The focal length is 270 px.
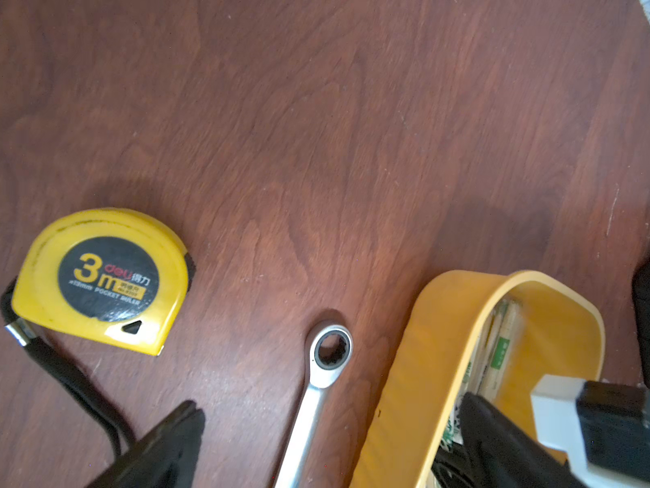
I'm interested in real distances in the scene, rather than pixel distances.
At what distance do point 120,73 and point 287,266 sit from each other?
0.121 m

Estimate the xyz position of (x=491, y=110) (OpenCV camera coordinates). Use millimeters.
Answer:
(139, -103, 221)

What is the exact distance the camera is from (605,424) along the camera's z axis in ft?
0.470

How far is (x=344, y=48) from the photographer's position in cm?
17.1

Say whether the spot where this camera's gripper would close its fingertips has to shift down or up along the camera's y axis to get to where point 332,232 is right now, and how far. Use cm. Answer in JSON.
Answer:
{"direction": "up", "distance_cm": 5.9}

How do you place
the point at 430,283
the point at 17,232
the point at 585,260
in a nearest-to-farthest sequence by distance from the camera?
the point at 17,232
the point at 430,283
the point at 585,260

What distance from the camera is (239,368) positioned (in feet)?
0.555

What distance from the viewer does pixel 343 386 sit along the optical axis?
198 mm

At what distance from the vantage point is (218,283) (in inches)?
6.26

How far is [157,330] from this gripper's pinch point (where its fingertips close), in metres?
0.088

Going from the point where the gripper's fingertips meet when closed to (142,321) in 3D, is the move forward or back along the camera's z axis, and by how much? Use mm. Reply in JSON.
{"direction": "forward", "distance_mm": 30}

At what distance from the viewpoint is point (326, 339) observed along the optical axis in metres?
0.187

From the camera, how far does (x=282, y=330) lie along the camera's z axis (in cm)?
17.6

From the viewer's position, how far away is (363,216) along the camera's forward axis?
189mm

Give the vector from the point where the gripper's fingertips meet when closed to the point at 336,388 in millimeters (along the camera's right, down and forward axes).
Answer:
(4, 46, 101)

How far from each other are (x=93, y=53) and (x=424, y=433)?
249 mm

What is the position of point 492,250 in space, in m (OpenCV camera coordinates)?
(0.152, 0.006, 0.241)

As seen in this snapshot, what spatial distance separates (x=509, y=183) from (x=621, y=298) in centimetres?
27.4

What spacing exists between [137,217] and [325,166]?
103 mm

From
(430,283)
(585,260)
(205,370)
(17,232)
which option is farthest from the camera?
(585,260)

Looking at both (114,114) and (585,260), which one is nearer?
(114,114)

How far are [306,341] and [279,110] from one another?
0.444 ft

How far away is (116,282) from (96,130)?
68 millimetres

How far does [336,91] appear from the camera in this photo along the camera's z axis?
0.172m

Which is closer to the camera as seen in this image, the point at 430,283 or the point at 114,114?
the point at 114,114

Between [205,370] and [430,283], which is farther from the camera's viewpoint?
[430,283]

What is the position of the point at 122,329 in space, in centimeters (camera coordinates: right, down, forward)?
(-8.9, 3.5, 12.3)
